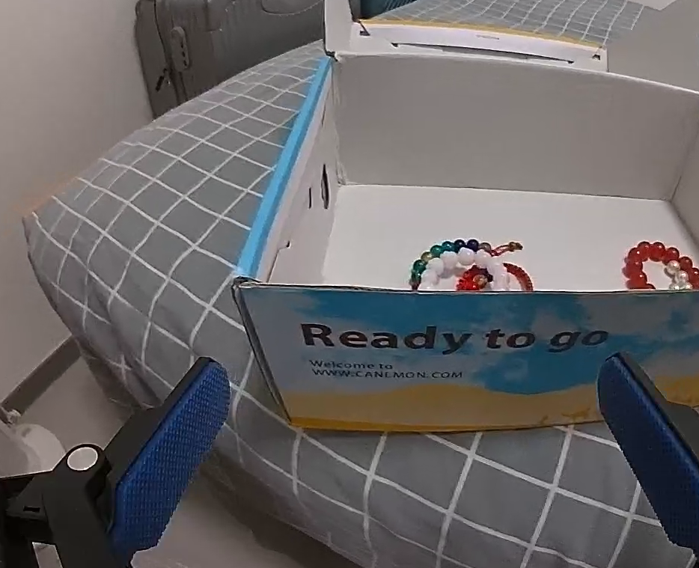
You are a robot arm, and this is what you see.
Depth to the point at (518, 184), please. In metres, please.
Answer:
Maybe 0.382 m.
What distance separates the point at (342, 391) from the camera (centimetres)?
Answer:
Roughly 21.6 cm from the viewpoint.
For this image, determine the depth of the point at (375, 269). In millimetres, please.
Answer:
Depth: 330 mm.
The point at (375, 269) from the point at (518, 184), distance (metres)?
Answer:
It comes to 0.160 m.
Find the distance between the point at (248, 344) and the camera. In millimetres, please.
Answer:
Looks like 301 mm.
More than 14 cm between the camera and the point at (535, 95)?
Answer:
yes
